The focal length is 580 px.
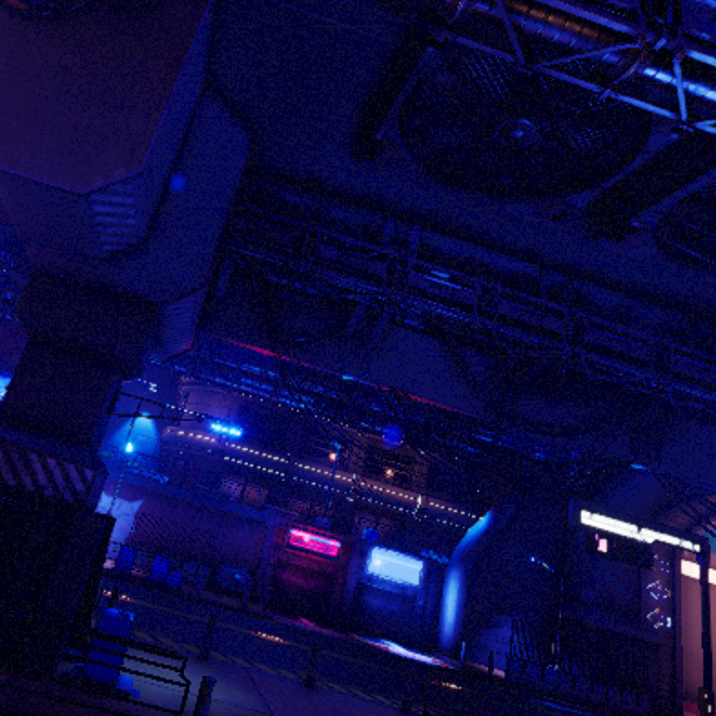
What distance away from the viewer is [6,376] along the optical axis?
43.9 m

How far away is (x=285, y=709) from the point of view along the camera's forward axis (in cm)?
1345

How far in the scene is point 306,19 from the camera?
36.1 feet

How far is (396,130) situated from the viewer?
1211cm

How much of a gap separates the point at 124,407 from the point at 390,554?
2887 centimetres

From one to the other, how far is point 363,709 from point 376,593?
22.6m

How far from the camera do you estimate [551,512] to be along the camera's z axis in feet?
132

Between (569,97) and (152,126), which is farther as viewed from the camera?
(569,97)

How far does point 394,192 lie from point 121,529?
87.7 feet

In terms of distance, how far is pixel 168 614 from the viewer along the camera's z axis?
2189 centimetres

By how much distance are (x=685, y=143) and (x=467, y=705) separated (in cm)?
1930

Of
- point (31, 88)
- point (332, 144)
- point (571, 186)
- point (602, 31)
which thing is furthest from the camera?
point (332, 144)

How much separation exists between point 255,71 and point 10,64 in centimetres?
550

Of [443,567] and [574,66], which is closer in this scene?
[574,66]

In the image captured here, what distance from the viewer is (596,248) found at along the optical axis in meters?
17.2

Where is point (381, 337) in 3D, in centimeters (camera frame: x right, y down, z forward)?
(62, -74, 1892)

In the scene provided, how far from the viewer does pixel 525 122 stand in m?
11.4

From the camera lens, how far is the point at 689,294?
18.7m

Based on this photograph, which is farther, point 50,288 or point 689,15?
point 50,288

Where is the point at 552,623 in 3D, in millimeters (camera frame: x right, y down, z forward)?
(10863, 15138, 38225)

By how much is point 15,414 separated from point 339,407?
2306cm

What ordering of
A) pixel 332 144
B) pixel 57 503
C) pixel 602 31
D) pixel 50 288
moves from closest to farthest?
1. pixel 602 31
2. pixel 57 503
3. pixel 50 288
4. pixel 332 144

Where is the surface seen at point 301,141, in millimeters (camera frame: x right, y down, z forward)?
(-1517, -5715, 14673)
